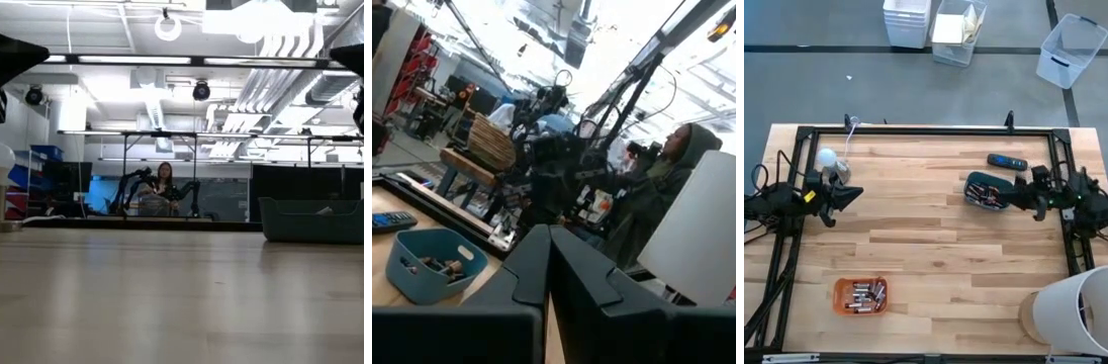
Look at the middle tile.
Does point x=584, y=27 or the teal bin at x=415, y=285 sit farther from the camera? Reply in plain English.
Point x=584, y=27 is the farther one.
how far away is point x=442, y=80 from the camera in this shot
Reply in plain English.
About 5.2 m.
Distance of point x=734, y=75 from the lens? Reply in plain English.
Close to 4.1 m.
Are the camera and point x=676, y=319 separated by more than 0.015 m? Answer yes or no.
yes
In this image, is point x=557, y=17 over 3 m away from the camera? Answer yes or no.
yes
Which has more distance from the camera: point x=582, y=293 or point x=470, y=100? Reply in plain English.
I'd go with point x=470, y=100.
